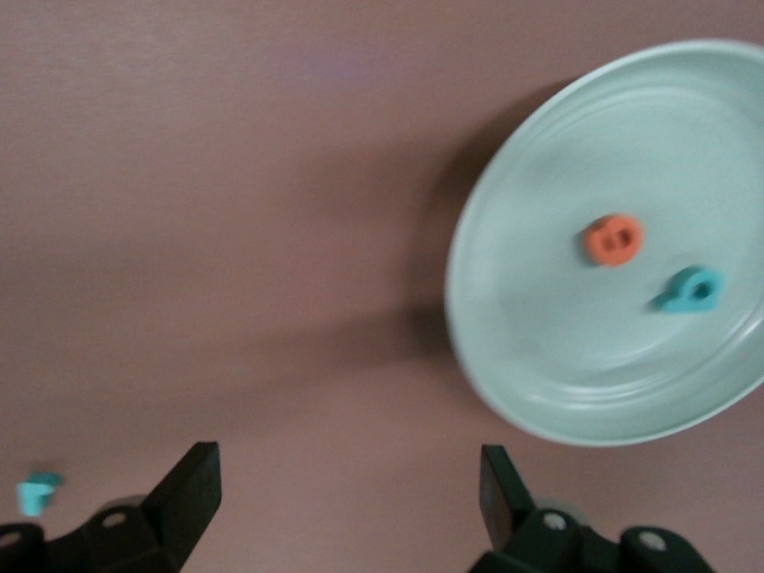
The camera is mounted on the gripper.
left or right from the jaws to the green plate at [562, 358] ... right
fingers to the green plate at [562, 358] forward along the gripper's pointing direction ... 90 millimetres
